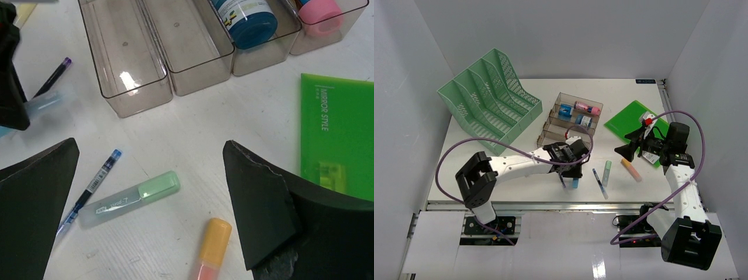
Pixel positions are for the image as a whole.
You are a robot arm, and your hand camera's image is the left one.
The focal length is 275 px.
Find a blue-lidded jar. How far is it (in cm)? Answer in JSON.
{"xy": [242, 1], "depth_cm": 31.7}
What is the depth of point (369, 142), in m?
0.292
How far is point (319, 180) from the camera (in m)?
0.284
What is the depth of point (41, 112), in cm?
31.6
